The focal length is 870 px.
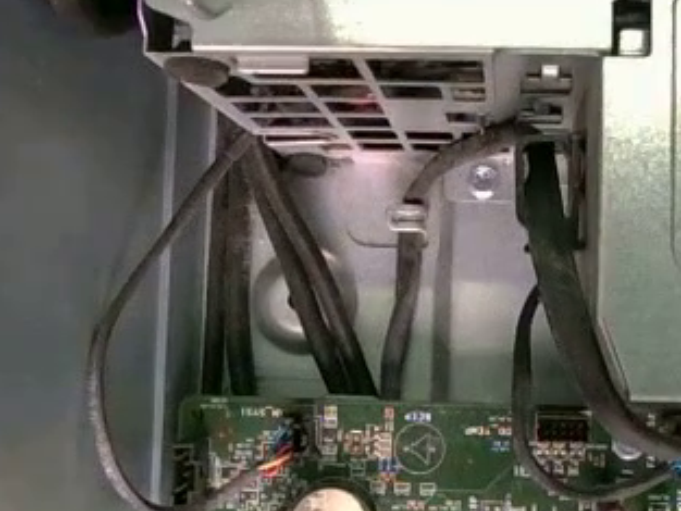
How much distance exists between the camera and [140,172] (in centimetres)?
20.3

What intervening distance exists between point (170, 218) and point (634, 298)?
12.1 centimetres

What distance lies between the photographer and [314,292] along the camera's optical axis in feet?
0.742

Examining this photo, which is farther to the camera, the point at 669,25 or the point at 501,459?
the point at 501,459

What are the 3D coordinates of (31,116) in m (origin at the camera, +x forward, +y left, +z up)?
(0.164, 0.055, 0.025)

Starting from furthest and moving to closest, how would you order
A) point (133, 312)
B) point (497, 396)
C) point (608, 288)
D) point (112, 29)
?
1. point (497, 396)
2. point (133, 312)
3. point (112, 29)
4. point (608, 288)

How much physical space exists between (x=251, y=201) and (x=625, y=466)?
11.8cm

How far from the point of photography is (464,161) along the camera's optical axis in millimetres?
204

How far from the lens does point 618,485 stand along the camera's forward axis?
19.7 centimetres

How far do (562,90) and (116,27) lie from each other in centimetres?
8.9

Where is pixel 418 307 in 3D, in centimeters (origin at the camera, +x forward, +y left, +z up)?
(22.6, -2.1, -1.4)

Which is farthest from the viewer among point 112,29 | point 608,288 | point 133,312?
point 133,312

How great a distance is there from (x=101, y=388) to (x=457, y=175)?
0.326 feet

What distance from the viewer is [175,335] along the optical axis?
0.222 metres

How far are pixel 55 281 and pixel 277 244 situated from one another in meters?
0.066

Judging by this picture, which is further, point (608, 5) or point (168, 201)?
point (168, 201)

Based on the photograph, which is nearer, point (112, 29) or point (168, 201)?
point (112, 29)

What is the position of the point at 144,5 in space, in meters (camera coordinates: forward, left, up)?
(0.144, 0.031, 0.040)

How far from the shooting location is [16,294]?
6.30 inches

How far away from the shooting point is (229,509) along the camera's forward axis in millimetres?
217

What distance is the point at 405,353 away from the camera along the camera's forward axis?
0.226 meters

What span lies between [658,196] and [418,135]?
0.085m

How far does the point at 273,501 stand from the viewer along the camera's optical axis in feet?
0.704
